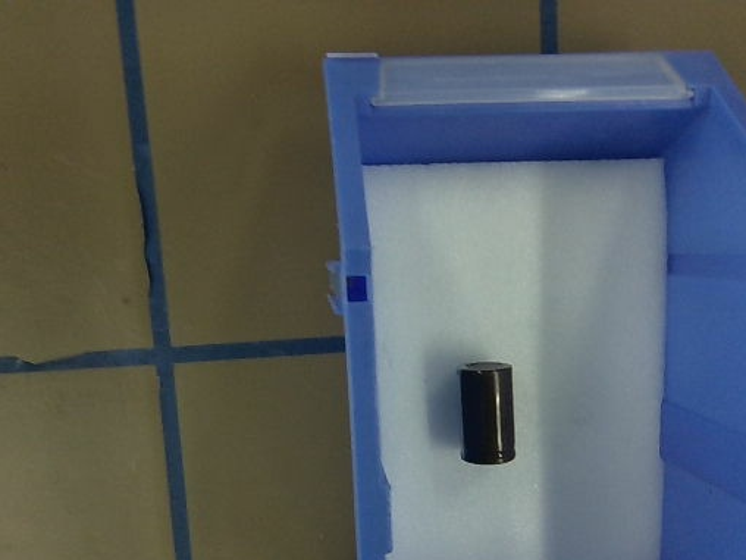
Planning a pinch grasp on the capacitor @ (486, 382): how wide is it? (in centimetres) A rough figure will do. I'd estimate 3cm.
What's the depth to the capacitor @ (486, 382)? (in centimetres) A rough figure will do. Close to 38cm.
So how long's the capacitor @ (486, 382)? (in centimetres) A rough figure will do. I'd guess 6cm.
